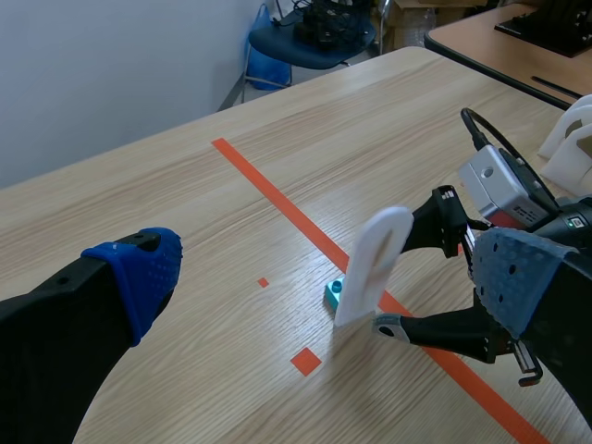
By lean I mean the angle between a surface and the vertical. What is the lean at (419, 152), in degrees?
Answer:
90
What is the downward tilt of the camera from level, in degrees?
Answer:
50
